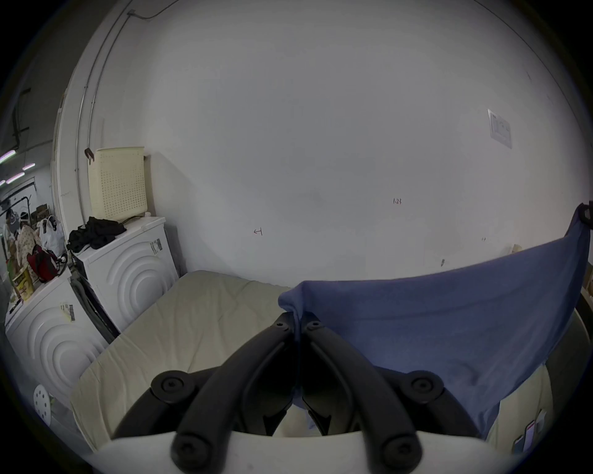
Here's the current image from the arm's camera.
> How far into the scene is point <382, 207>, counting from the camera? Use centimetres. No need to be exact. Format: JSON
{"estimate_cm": 70}
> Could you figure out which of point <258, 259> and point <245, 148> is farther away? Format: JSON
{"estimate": "point <258, 259>"}
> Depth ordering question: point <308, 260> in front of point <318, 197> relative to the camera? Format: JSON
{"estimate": false}
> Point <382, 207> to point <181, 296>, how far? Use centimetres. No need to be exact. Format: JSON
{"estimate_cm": 104}
